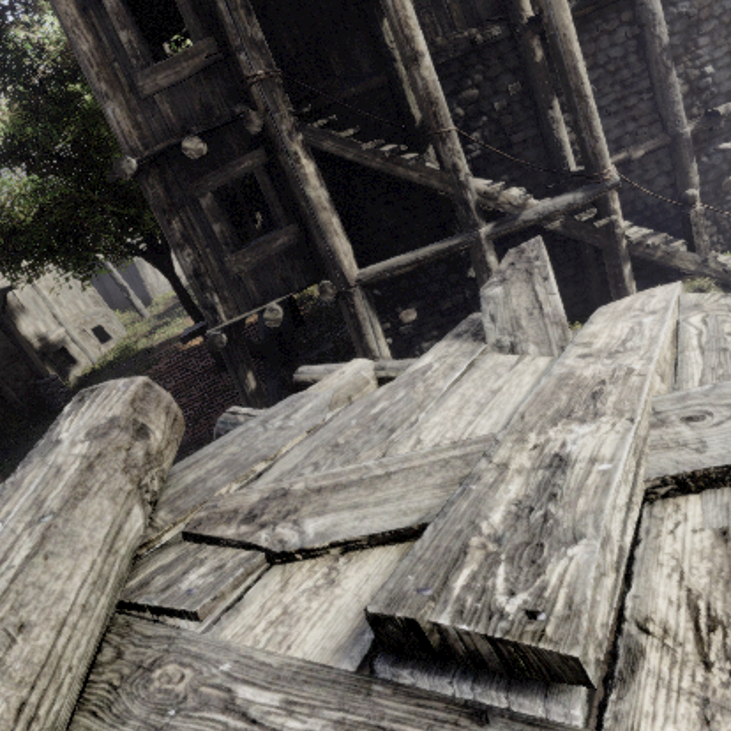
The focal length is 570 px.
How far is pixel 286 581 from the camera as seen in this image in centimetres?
164

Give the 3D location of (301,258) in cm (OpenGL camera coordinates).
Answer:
(-103, 178, -953)

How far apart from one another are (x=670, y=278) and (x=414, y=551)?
12795 millimetres

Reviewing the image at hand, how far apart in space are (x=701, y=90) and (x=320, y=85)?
7592 mm

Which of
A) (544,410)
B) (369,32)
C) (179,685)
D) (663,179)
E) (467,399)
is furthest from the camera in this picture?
(663,179)

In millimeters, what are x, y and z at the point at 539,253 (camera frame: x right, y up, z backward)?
(1194, 762, -3751)

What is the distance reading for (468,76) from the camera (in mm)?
10566

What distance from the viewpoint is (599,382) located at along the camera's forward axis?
2.15m

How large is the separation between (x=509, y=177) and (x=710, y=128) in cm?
430

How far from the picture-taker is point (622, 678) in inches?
41.2

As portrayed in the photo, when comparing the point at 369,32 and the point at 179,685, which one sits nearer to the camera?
the point at 179,685

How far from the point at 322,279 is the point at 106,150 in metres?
7.84

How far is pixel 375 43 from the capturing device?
1027 centimetres

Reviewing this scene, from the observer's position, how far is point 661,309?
2929 millimetres

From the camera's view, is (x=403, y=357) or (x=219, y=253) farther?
(x=403, y=357)

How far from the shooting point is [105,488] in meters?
1.81

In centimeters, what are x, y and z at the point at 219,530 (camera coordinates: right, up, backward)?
(-48, -55, -194)

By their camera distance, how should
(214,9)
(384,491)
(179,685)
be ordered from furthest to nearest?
(214,9), (384,491), (179,685)

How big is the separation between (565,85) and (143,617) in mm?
9555

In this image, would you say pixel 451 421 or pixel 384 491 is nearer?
pixel 384 491

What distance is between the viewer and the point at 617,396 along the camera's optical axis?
1.95 meters

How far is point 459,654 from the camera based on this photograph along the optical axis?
117cm

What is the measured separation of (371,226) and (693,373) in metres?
9.67
